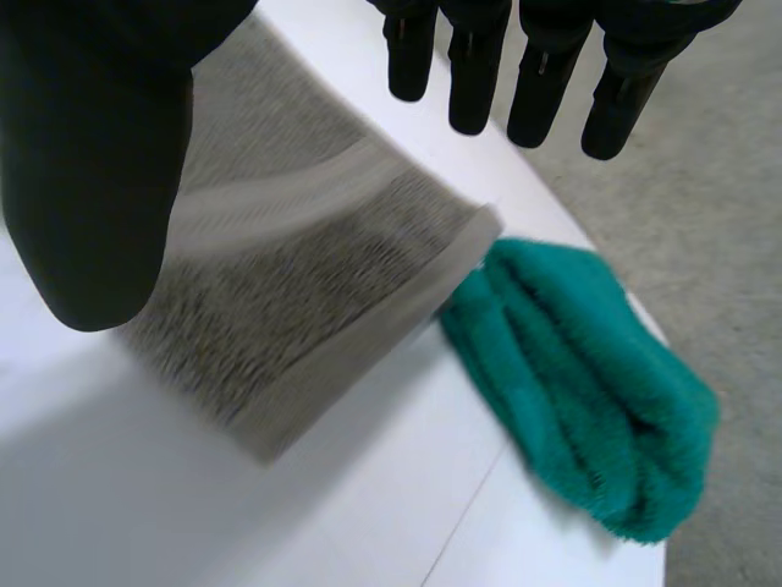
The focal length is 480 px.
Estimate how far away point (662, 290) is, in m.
0.583
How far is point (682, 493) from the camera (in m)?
0.212
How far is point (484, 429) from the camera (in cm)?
24.8
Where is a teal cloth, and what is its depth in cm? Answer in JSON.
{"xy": [612, 421], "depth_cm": 23.5}
